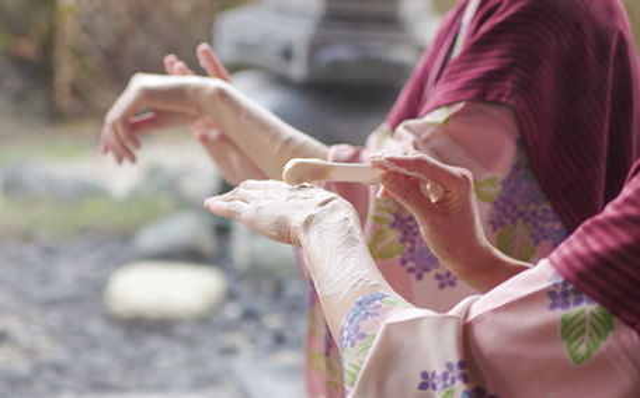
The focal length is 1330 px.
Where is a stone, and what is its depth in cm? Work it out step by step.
Position in the image: (164, 290)
Endpoints: (104, 293), (226, 287)
Span in the image = sqrt((226 - 104)**2 + (293 - 287)**2) = 122 px
Actual span ~ 34.0 cm
Depth = focal length * actual span / span in the image = 1330 * 34.0 / 122 = 370.7 cm
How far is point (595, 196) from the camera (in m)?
1.796
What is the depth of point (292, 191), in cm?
154.1
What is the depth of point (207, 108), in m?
1.995
